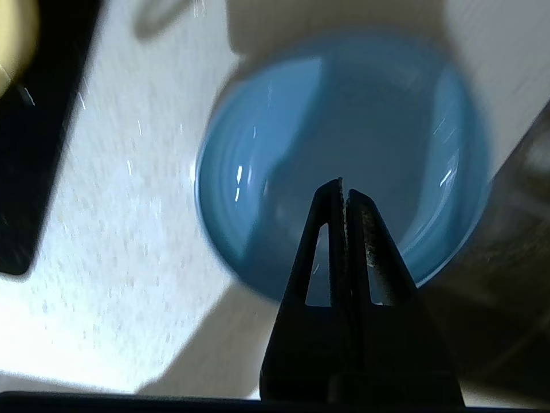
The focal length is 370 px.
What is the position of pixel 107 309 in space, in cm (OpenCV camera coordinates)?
(-12.5, 7.7, 28.9)

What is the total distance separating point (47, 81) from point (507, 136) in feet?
0.977

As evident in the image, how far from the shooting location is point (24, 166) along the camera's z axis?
0.753 feet

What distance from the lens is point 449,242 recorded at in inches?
10.99

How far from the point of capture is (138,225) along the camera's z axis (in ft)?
0.850

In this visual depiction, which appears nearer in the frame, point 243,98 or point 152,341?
point 243,98

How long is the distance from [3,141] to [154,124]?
0.083m

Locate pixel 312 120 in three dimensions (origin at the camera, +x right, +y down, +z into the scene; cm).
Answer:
(2.4, -5.5, 23.8)

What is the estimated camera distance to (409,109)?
0.791 feet

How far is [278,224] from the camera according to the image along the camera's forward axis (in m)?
0.269

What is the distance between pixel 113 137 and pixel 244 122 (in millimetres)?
78

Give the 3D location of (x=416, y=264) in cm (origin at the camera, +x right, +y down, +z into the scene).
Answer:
(11.4, 4.7, 28.9)

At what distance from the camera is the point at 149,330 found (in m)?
0.302

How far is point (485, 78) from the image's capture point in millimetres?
240

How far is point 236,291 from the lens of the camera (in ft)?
0.973

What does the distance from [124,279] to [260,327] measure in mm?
115

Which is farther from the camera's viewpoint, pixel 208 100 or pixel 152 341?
pixel 152 341

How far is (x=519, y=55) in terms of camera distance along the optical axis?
23.6cm

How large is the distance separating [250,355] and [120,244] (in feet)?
0.490

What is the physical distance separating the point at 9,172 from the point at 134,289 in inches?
4.35
